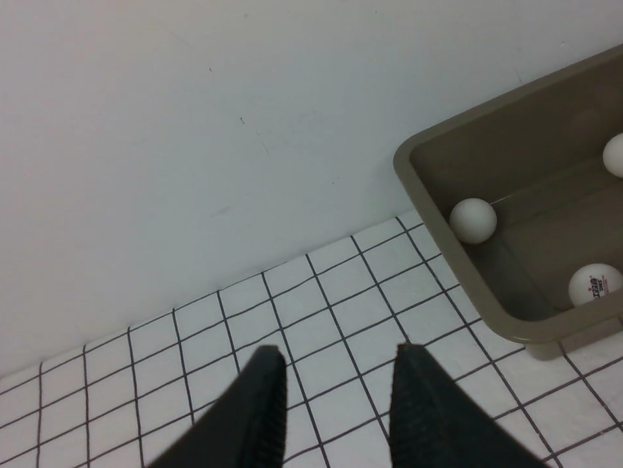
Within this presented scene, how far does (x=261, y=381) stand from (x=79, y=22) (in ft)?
1.225

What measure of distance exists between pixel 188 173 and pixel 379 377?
0.230 m

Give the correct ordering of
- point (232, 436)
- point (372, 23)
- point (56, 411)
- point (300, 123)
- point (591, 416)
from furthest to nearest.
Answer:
point (56, 411)
point (300, 123)
point (372, 23)
point (591, 416)
point (232, 436)

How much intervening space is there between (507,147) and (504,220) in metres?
0.066

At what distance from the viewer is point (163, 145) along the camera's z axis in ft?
1.553

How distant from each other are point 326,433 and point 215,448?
0.391 metres

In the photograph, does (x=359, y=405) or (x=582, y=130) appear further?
(x=582, y=130)

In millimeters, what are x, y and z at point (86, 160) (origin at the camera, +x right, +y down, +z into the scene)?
(-176, -58, 467)

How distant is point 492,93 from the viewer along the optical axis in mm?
515

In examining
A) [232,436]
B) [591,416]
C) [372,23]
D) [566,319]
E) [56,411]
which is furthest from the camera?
[56,411]

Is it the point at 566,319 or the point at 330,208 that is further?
the point at 330,208

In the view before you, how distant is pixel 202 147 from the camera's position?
0.482 m

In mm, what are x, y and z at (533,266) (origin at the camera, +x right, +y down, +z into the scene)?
(187, 28, 489)

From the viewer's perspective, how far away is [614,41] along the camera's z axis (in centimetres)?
50.9

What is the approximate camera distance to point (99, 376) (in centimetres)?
55.8

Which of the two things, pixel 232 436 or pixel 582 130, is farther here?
pixel 582 130

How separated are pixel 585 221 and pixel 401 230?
16.1 cm

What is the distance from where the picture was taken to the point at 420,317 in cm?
49.0

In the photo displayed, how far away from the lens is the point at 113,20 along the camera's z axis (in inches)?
15.85

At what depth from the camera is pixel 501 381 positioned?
431mm

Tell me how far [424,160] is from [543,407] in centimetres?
22.1

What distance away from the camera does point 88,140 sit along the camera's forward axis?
1.497 ft

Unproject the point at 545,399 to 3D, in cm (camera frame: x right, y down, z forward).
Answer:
(16.6, 11.7, 41.2)
